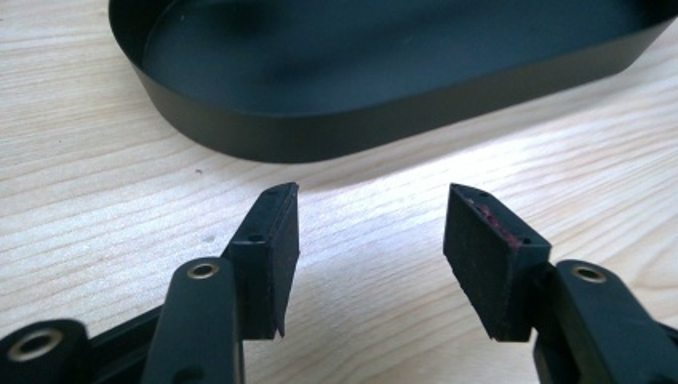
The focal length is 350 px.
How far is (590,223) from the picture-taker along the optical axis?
0.138 metres

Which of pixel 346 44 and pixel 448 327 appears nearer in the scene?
pixel 448 327

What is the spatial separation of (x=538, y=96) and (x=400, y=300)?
12.4 cm

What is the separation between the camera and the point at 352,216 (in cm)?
13.4

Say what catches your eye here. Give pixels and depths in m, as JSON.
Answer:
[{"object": "shallow black oval metal tray", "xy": [304, 133], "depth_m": 0.127}]

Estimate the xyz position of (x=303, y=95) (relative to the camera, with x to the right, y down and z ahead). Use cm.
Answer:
(-1.6, -4.5, 16.2)

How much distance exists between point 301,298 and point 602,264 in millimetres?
113

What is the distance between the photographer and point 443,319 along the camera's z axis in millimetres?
117

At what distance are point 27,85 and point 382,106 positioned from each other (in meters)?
0.164

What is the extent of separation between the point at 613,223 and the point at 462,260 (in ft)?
0.308

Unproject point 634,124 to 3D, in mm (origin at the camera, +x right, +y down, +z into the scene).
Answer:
(144, -33, 167)

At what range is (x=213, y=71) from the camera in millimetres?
167

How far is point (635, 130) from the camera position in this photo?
16.5 cm

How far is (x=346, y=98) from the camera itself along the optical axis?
163 mm

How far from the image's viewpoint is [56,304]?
0.369ft

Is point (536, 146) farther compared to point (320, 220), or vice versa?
point (536, 146)

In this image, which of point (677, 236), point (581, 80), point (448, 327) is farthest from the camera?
point (581, 80)

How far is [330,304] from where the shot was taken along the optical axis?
117 mm
